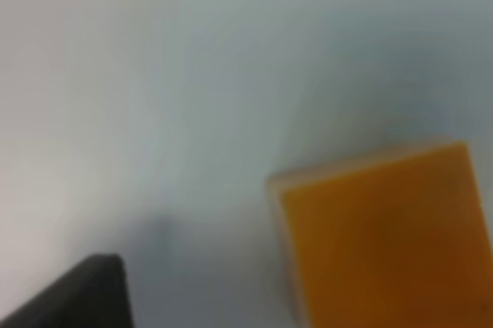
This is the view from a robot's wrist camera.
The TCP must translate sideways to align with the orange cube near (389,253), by 1.0 cm to the right.
